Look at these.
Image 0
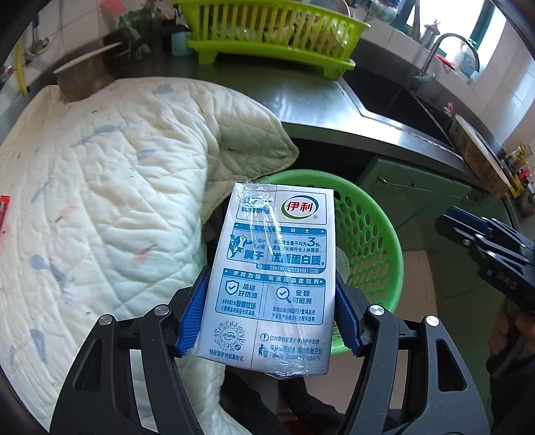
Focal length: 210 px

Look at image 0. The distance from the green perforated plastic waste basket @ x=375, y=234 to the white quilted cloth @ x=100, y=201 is 39.4 cm.
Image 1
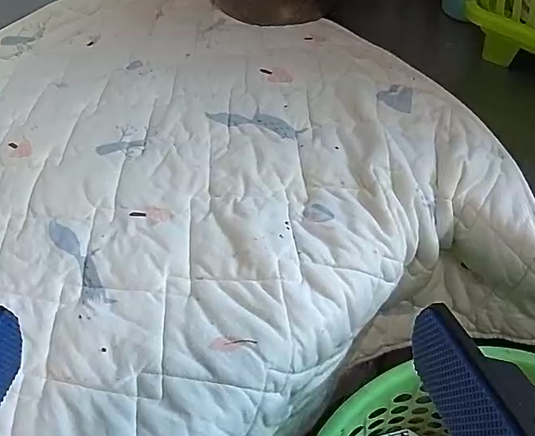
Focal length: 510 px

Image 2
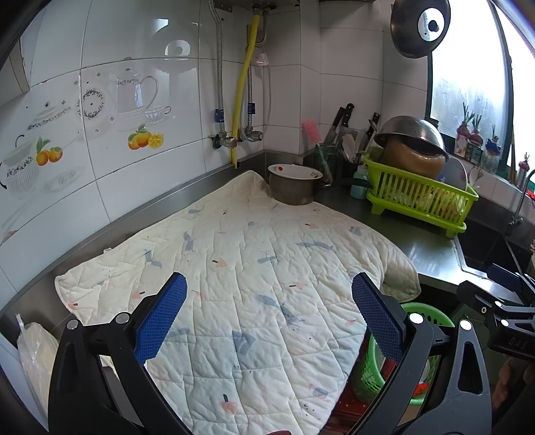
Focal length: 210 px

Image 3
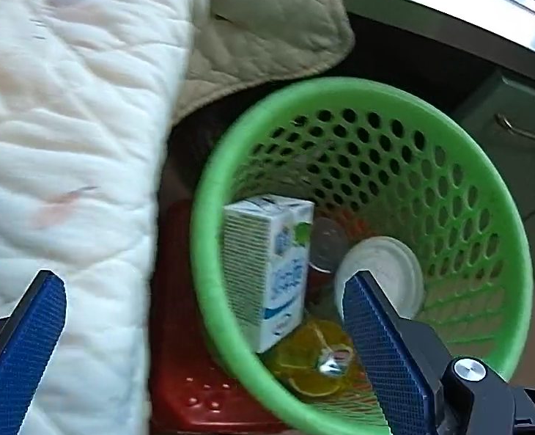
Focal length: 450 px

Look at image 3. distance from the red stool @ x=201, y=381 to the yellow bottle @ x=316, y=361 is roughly 13.7 cm
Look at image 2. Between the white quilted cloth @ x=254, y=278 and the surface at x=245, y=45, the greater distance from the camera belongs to the surface at x=245, y=45.
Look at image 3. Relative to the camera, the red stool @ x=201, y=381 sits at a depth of 45.4 cm.
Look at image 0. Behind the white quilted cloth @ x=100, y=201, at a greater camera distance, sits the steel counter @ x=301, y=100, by 16.0 cm.
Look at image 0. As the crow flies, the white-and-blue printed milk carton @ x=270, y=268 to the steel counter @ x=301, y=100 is 32.6 cm.
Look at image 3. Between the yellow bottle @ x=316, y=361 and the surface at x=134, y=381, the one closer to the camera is the surface at x=134, y=381.
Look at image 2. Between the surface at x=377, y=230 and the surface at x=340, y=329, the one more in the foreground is the surface at x=340, y=329.
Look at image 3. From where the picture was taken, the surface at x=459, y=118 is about 46.8 cm away.
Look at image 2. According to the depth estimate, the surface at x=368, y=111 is 73.0 cm from the camera.
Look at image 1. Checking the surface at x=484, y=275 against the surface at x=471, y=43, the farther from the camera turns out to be the surface at x=471, y=43.
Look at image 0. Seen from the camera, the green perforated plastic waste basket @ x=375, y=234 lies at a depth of 32.0 cm.
